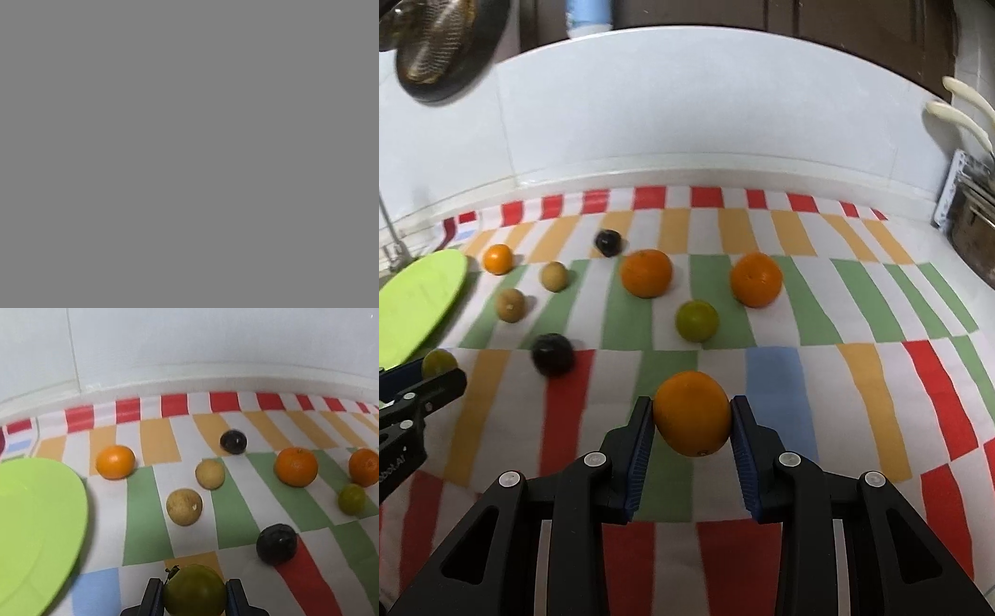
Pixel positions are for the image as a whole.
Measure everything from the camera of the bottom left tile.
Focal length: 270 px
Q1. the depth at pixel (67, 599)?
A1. The range from the camera to pixel (67, 599) is 0.146 metres.

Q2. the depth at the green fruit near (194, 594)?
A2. The range from the camera to the green fruit near (194, 594) is 0.097 metres.

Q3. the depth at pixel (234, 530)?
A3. The range from the camera to pixel (234, 530) is 0.198 metres.

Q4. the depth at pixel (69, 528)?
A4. The range from the camera to pixel (69, 528) is 0.179 metres.

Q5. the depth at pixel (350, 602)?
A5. The range from the camera to pixel (350, 602) is 0.140 metres.

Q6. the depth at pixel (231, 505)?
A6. The range from the camera to pixel (231, 505) is 0.220 metres.

